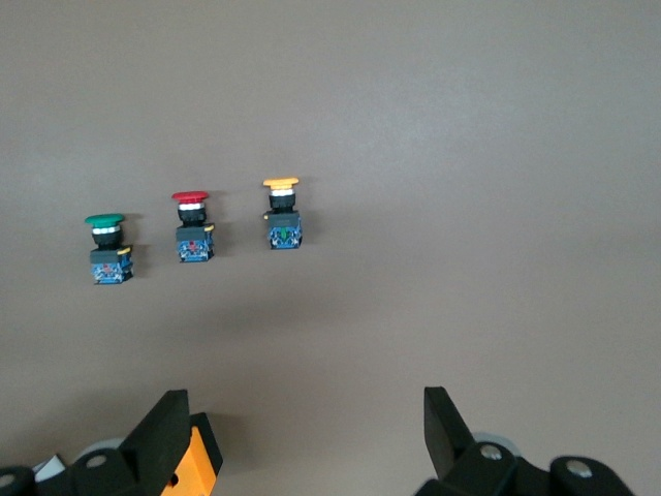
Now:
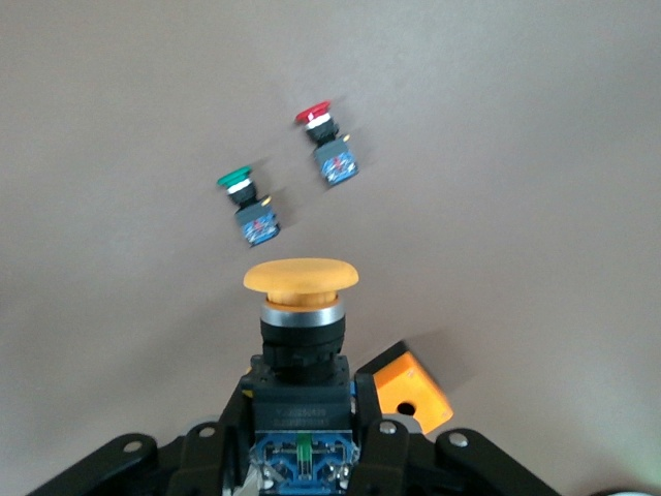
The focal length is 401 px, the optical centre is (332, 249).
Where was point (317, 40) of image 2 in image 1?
[219, 142]
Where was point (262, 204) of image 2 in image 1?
[118, 252]
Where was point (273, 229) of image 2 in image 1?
[119, 277]
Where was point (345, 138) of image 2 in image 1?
[206, 230]
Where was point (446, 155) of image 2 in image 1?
[292, 275]
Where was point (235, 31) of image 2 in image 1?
[155, 106]
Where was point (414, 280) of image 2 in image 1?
[231, 366]
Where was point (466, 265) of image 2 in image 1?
[279, 371]
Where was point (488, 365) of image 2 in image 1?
[270, 463]
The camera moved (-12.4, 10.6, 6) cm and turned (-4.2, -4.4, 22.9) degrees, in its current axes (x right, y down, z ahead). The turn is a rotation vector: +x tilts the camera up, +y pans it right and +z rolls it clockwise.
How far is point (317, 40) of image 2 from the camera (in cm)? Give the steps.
Same point in image 1: (219, 142)
Lens distortion: small
Without the rotation = (219, 142) rotated by (4.2, 4.4, -22.9) degrees = (211, 160)
Shift in y = 160 - 40 = 120 px
Pixels from centre = 160 - 249 = -89 px
Depth = (focal length * move down - pixels from centre * move ahead) / shift = (401 * 10.6 - (-89) * 6) / 120 = (4250.6 - (-534)) / 120 = 4784.6 / 120 = 39.9 cm
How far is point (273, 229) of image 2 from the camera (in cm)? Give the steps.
Same point in image 1: (119, 277)
Lens distortion: small
Without the rotation = (119, 277) rotated by (4.2, 4.4, -22.9) degrees = (178, 319)
Shift in x = 178 - 273 = -95 px
Pixels from centre = 178 - 332 = -154 px
Depth = (focal length * move right - pixels from centre * move ahead) / shift = (401 * (-12.4) - (-154) * 6) / (-95) = (-4972.4 - (-924)) / (-95) = -4048.4 / (-95) = 42.6 cm
